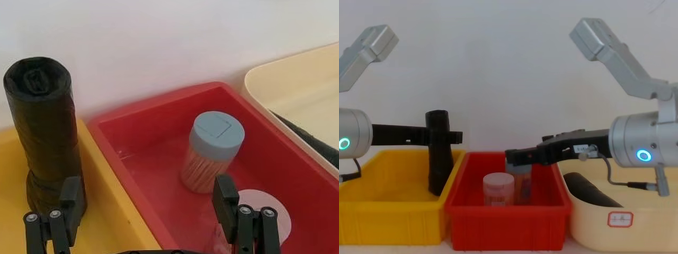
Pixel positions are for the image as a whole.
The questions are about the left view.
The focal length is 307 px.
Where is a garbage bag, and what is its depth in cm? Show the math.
Position in the image: (43, 137)
Edges: (19, 139), (76, 127)
Size in pixels = √((76 − 19)² + (139 − 127)²) = 58 px
True size ≈ 4.0 cm
Depth = focal length × true size / size in pixels = 307 × 4.0 / 58 = 21.2 cm
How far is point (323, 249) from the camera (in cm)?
30.2
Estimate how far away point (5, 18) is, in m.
0.217
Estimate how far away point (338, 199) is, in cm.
27.5
